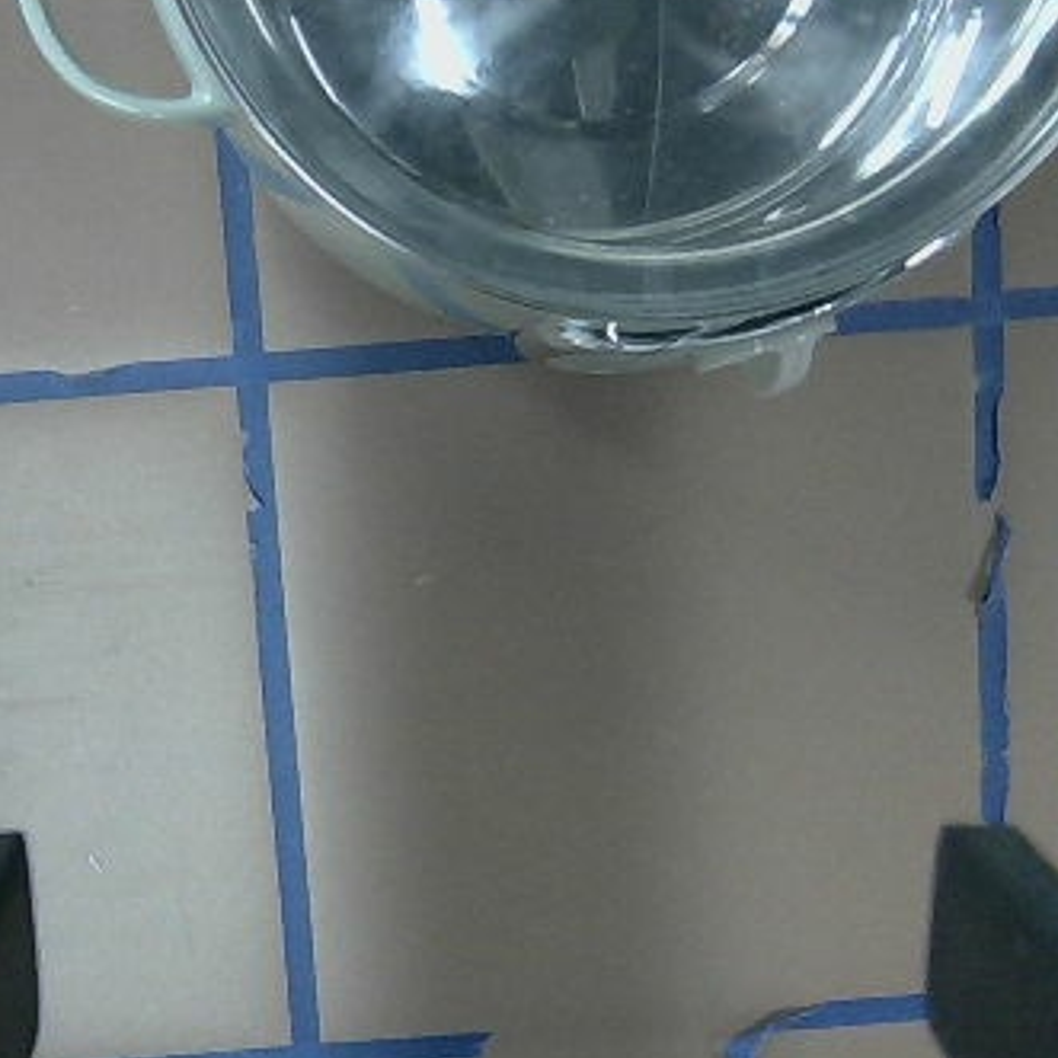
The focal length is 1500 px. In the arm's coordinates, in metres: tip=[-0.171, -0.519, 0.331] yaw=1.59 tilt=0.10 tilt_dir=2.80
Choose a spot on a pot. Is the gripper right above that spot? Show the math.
Pot: pixel (634, 52)
Going straight down, the gripper lands at: (393, 515)
Gap right in the image: about 0.072 m
Gap up in the image: about 0.141 m
Image right, in the arm's axes = (cos(yaw), sin(yaw)) = (cos(1.59), sin(1.59)) = (-0.019, 1.000)
Image up, in the arm's axes = (-sin(yaw), cos(yaw)) = (-1.000, -0.019)
Move = gap right * image right + gap up * image up = 0.072 * (-0.019, 1.000) + 0.141 * (-1.000, -0.019) = (-0.142, 0.069) m
Goal = tip + move = (-0.171, -0.519) + (-0.142, 0.069) = (-0.313, -0.450) m
Length of the move = sqrt((-0.142)^2 + 0.069^2) = 0.158 m
Lined up (within 0.02 m)? 0.158 >= 0.02, so no
